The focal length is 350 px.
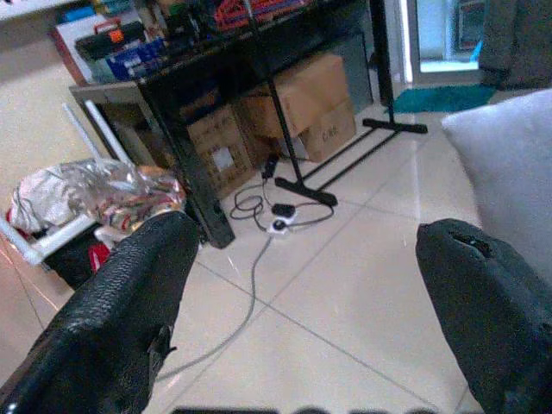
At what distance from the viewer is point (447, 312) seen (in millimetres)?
85

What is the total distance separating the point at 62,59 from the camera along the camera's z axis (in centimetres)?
149.1

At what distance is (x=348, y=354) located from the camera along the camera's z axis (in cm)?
90.8

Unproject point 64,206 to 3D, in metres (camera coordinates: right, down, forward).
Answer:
(-0.856, 0.005, 1.381)

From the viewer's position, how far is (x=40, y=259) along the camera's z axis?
1279 millimetres

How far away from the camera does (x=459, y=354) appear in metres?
0.08

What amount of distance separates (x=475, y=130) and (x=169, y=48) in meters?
1.31

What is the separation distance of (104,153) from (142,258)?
181.6 centimetres

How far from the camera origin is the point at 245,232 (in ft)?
4.76

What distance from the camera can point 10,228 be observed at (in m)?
1.21

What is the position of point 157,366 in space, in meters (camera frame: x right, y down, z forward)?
(-0.026, 0.034, 0.074)

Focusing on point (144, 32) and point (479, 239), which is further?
point (144, 32)

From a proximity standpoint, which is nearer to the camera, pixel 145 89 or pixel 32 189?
pixel 145 89

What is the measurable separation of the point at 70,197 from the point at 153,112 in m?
0.58

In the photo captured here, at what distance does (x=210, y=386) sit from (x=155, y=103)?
845 millimetres

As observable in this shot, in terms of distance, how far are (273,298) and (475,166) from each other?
0.89 m

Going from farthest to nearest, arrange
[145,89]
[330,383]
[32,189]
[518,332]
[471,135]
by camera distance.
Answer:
[32,189]
[145,89]
[330,383]
[471,135]
[518,332]

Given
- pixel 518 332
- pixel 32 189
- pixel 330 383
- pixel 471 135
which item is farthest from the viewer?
pixel 32 189

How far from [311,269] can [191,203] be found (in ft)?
1.70

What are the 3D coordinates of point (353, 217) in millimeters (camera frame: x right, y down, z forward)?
(269, 47, 1333)

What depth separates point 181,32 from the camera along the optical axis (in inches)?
57.04

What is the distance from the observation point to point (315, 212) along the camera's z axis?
142.2cm
